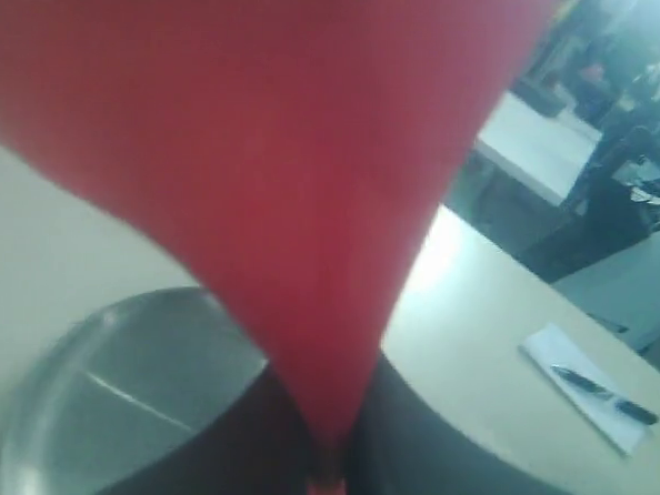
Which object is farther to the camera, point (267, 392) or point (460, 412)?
point (460, 412)

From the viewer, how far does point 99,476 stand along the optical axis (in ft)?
0.981

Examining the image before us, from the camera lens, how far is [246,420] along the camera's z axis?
0.253ft

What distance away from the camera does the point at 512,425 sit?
50.0cm

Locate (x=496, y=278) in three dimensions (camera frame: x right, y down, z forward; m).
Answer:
(0.215, 0.039, 0.710)

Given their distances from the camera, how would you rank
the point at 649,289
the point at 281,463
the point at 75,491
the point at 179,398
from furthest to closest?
the point at 649,289 → the point at 179,398 → the point at 75,491 → the point at 281,463

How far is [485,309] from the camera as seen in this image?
636mm

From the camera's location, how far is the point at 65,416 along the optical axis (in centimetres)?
31.6

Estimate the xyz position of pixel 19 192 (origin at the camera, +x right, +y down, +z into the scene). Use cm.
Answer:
(-25.6, -4.6, 45.4)

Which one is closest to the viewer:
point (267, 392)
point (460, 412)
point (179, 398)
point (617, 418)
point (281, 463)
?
point (281, 463)

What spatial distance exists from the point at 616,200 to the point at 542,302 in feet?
3.093

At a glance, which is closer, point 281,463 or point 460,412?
point 281,463

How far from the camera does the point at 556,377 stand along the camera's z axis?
0.584 m

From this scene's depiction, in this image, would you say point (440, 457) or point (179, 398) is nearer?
point (440, 457)

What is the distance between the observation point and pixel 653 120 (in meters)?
1.348

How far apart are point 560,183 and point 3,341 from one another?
1.113 meters

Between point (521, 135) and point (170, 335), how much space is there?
3.982 feet

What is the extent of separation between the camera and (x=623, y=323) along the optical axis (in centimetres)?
156.3

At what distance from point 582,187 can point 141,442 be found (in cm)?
145.5

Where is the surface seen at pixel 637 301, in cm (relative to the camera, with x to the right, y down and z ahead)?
(85.3, 14.9, 153.9)

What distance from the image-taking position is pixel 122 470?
0.307 m

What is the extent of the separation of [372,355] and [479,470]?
3.6cm

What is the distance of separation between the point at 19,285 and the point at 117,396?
0.113 m
